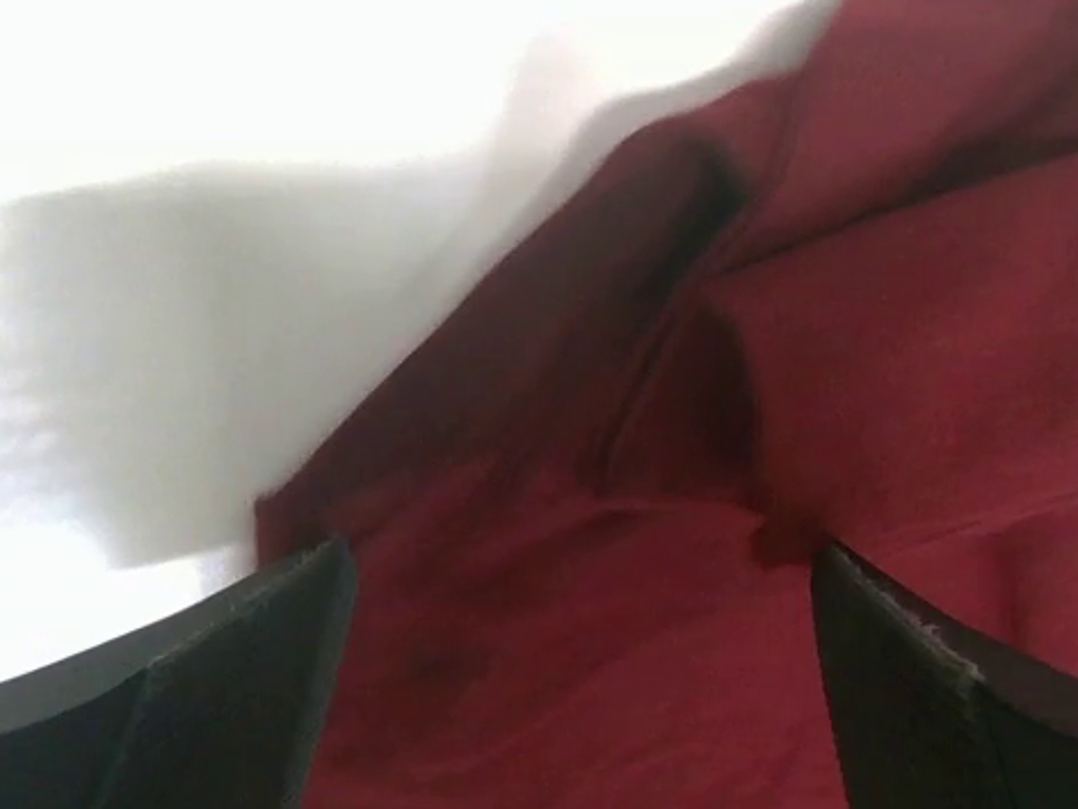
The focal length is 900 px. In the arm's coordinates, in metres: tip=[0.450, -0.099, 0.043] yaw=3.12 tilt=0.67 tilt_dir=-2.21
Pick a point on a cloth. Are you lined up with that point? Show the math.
Cloth: at (969, 302)
Going straight down, the gripper lands at: (530, 505)
Error right in the picture ≈ 0.070 m
Error up in the picture ≈ 0.039 m
Picture right, in the arm's axes = (cos(yaw), sin(yaw)) = (cos(3.12), sin(3.12)) = (-1.000, 0.022)
Picture up, in the arm's axes = (-sin(yaw), cos(yaw)) = (-0.022, -1.000)
Move = error right * picture right + error up * picture up = 0.070 * (-1.000, 0.022) + 0.039 * (-0.022, -1.000) = (-0.071, -0.037) m
Target = tip + move = (0.450, -0.099) + (-0.071, -0.037) = (0.379, -0.136) m
Length of the move = sqrt((-0.071)^2 + (-0.037)^2) = 0.080 m
Lined up (within 0.02 m)? 0.080 >= 0.02, so no
